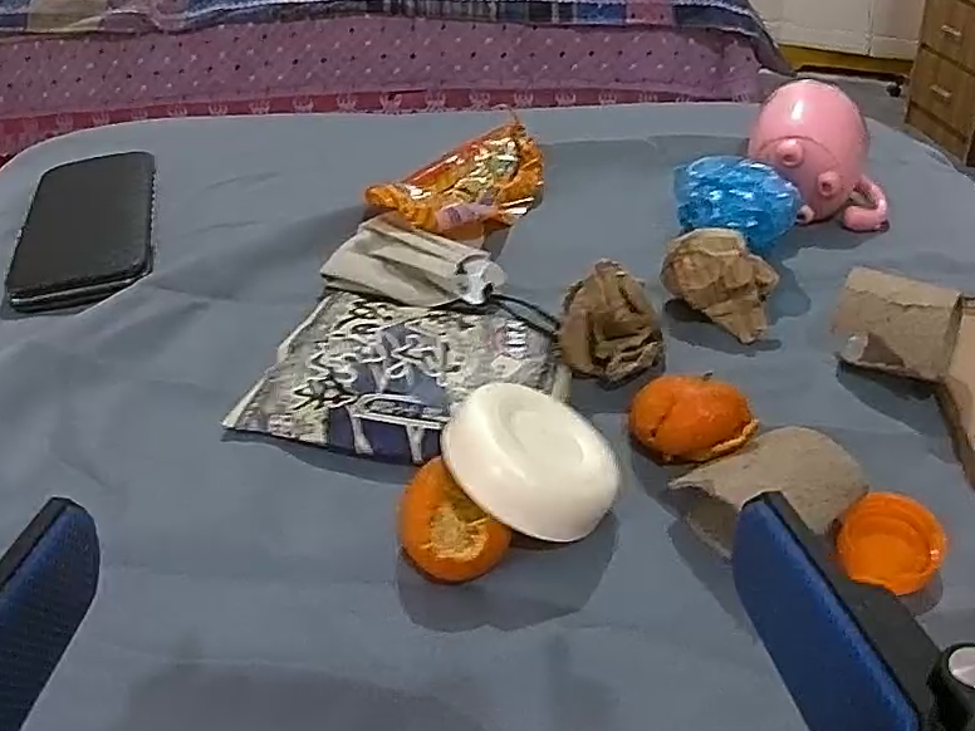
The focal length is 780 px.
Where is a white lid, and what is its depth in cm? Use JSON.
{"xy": [519, 450], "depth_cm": 23.9}
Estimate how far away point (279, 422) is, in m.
0.28
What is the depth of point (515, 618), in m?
0.22
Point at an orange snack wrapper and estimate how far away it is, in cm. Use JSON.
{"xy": [490, 177], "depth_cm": 45.5}
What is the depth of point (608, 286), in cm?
30.3
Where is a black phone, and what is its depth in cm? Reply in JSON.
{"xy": [86, 234], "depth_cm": 40.4}
